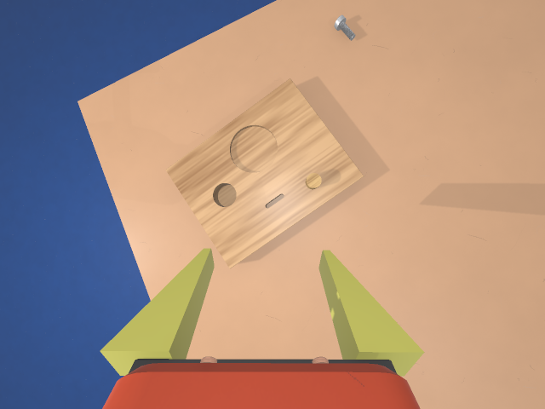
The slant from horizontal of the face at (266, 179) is 0°.
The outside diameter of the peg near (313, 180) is 0.5 inches.
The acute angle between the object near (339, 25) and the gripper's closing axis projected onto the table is 52°.
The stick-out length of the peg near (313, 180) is 0.4 inches.
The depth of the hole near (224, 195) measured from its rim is 0.5 inches.
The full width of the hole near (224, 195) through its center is 1.0 inches.
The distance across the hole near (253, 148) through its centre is 1.9 inches.
